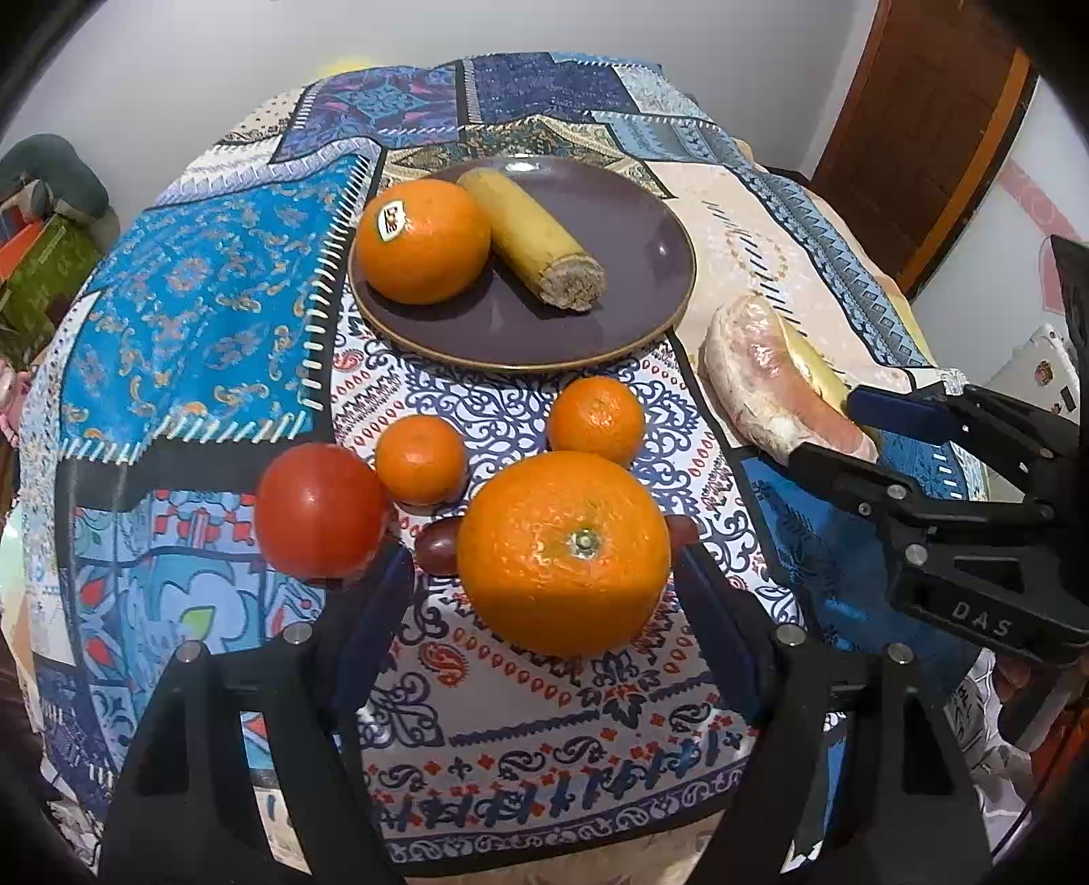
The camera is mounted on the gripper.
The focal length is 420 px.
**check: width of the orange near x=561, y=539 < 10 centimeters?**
Yes

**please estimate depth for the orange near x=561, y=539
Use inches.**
4.1 inches

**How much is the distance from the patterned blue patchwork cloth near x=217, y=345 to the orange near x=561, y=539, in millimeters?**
208 millimeters

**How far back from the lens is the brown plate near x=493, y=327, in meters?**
0.195 meters

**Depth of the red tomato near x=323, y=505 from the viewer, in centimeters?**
11.4 centimeters

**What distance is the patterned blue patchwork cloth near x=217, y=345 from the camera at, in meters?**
0.172 meters

